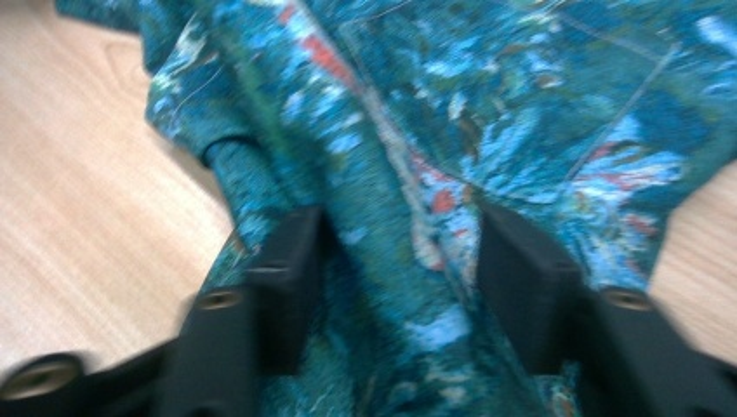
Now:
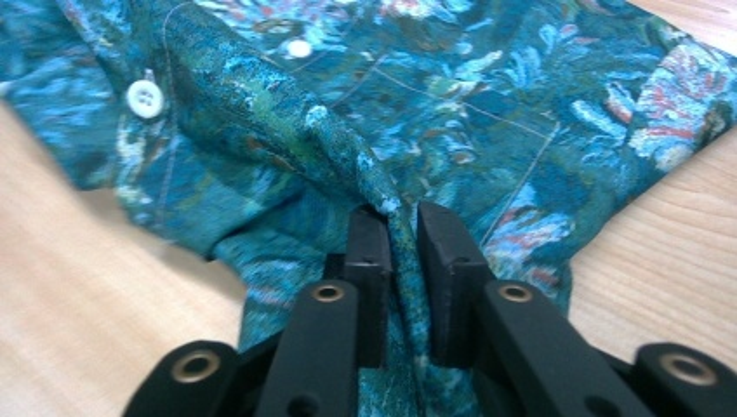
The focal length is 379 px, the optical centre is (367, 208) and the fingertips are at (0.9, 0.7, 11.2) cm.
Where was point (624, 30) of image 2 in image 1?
out of view
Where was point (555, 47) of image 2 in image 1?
out of view
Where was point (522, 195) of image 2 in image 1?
[621, 128]
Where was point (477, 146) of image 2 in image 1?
[567, 68]
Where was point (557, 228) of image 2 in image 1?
[663, 170]
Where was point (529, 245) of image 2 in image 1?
[627, 187]
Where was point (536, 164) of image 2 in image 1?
[642, 92]
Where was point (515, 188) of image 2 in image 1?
[612, 119]
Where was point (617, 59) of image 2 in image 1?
out of view
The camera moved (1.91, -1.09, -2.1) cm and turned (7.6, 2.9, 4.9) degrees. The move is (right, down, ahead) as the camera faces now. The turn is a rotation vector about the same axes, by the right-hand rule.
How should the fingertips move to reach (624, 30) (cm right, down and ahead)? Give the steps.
In image 1: out of view, so can't triangulate
Depth ≈ 19.2 cm
Right of the camera ≈ 13.2 cm
Down from the camera ≈ -9.1 cm
Offset = (right, down, depth) − fingertips = (13.2, -9.1, 19.2) − (0.9, 0.7, 11.2) = (12.3, -9.8, 8.0) cm
Between the fingers? no
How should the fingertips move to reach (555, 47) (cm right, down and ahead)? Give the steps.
In image 1: out of view, so can't triangulate
Depth ≈ 19.5 cm
Right of the camera = (x − centre x) × depth / focal length = (555 − 367) × 19.5 / 379 = 9.7 cm
Down from the camera = (y − centre y) × depth / focal length = (47 − 208) × 19.5 / 379 = -8.3 cm
Offset = (right, down, depth) − fingertips = (9.7, -8.3, 19.5) − (0.9, 0.7, 11.2) = (8.8, -9.0, 8.3) cm
Between the fingers? no
